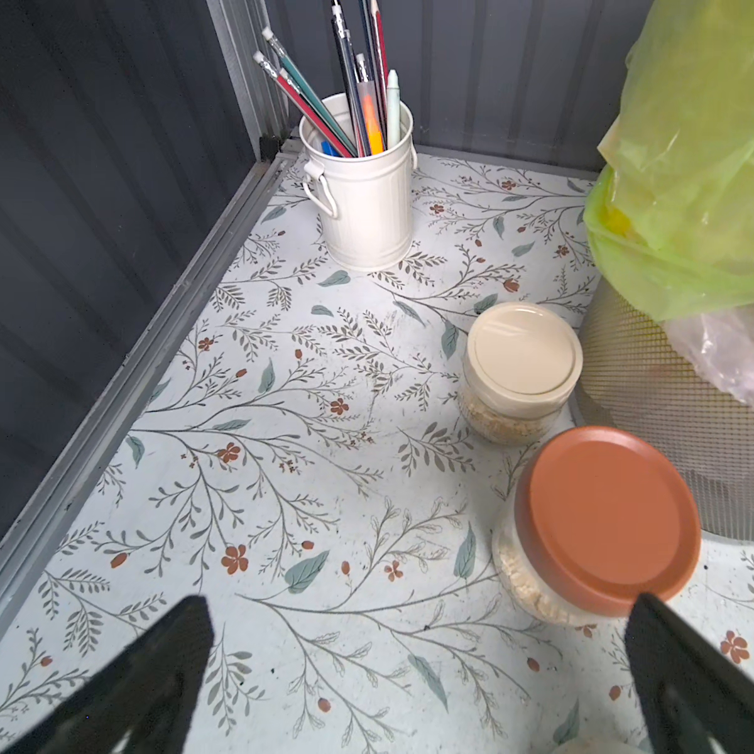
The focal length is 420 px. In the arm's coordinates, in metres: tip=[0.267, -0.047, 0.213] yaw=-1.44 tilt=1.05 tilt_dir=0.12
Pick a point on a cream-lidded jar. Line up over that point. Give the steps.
Cream-lidded jar: pixel (523, 357)
Where the gripper would land: (412, 651)
Error right in the picture ≈ 0.075 m
Error up in the picture ≈ 0.157 m
Picture right, in the arm's axes = (cos(yaw), sin(yaw)) = (cos(-1.44), sin(-1.44)) = (0.130, -0.991)
Picture up, in the arm's axes = (-sin(yaw), cos(yaw)) = (0.991, 0.130)
Move = error right × picture right + error up × picture up = 0.075 × (0.130, -0.991) + 0.157 × (0.991, 0.130) = (0.165, -0.054) m
New position = tip + move = (0.267, -0.047) + (0.165, -0.054) = (0.432, -0.101) m
Length of the move = √(0.165² + (-0.054)²) = 0.174 m
Lined up already (within 0.02 m)? 0.174 ≥ 0.02, so no
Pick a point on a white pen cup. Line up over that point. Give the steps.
White pen cup: pixel (364, 195)
Where the gripper would land: (412, 651)
Error right in the picture ≈ -0.039 m
Error up in the picture ≈ 0.302 m
Picture right, in the arm's axes = (cos(yaw), sin(yaw)) = (cos(-1.44), sin(-1.44)) = (0.130, -0.991)
Picture up, in the arm's axes = (-sin(yaw), cos(yaw)) = (0.991, 0.130)
Move = error right × picture right + error up × picture up = -0.039 × (0.130, -0.991) + 0.302 × (0.991, 0.130) = (0.294, 0.078) m
New position = tip + move = (0.267, -0.047) + (0.294, 0.078) = (0.561, 0.031) m
Length of the move = √(0.294² + 0.078²) = 0.304 m
Lined up already (within 0.02 m)? 0.304 ≥ 0.02, so no
